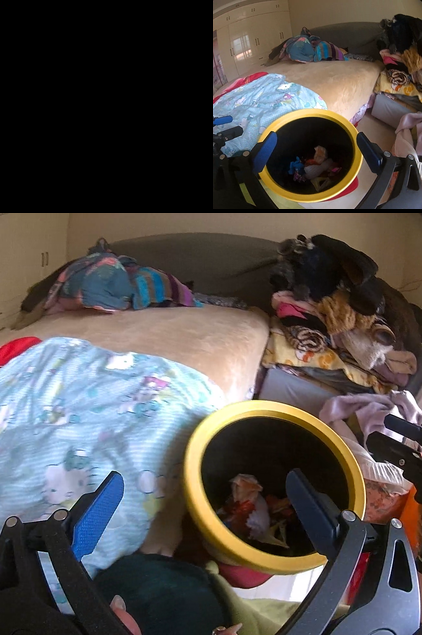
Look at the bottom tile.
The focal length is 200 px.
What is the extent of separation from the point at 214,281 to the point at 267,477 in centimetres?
145.2

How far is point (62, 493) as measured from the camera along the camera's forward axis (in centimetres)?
18.8

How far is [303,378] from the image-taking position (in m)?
0.922

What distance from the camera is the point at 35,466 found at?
0.191 metres

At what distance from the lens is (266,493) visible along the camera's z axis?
41.2cm

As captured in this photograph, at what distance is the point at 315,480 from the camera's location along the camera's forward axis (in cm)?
32.9

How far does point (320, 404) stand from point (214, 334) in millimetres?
622

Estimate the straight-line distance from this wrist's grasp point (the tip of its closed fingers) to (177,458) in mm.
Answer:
156

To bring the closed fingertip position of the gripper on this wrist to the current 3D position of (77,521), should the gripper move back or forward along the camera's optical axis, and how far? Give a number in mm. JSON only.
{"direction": "back", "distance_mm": 71}

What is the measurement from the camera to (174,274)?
1.279 metres

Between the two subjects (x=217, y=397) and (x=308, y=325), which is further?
(x=308, y=325)

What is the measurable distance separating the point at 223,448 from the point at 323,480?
7.58 inches

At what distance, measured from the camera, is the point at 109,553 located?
0.166 m

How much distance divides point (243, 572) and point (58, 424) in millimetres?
460

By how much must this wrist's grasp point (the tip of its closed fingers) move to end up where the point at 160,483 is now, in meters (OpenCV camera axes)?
(-0.057, 0.045, 0.111)

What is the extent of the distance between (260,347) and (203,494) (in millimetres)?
788

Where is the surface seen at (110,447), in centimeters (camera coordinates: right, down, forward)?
(-13.3, 3.2, 24.1)

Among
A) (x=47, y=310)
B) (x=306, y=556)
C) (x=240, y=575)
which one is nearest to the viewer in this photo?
(x=306, y=556)

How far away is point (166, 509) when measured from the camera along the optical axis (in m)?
0.240

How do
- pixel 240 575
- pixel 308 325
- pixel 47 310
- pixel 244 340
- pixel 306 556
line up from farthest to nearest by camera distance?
pixel 47 310 > pixel 308 325 > pixel 244 340 > pixel 240 575 > pixel 306 556

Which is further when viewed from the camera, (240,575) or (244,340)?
(244,340)

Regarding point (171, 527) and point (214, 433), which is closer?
point (171, 527)

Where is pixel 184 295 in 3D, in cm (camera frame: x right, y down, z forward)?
(-14.3, -73.6, 97.1)

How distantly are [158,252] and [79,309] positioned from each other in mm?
845

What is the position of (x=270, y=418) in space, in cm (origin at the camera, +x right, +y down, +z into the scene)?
(10.4, -0.9, 33.9)

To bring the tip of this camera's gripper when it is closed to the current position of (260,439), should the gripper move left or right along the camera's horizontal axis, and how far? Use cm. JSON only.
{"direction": "right", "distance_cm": 9.9}

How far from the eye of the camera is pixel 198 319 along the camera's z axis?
806 mm
